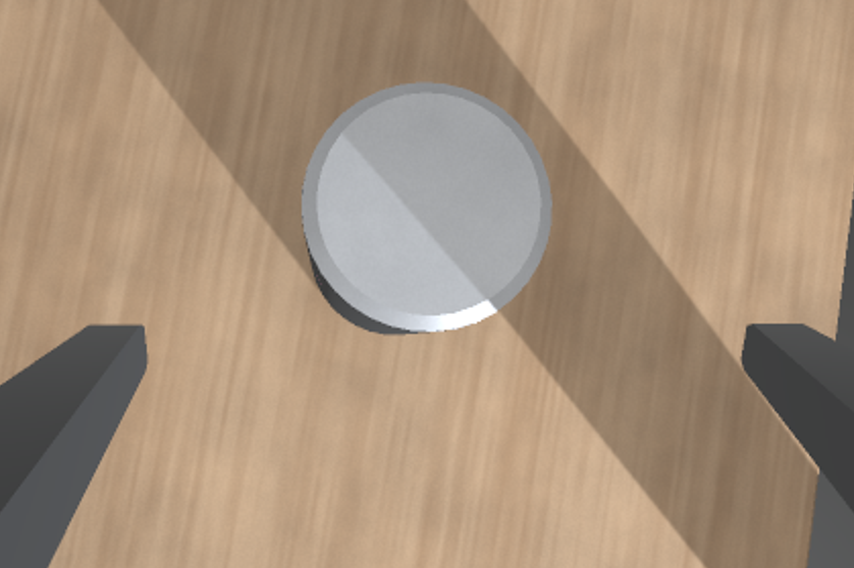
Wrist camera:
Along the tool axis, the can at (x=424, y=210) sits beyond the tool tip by 8 cm.
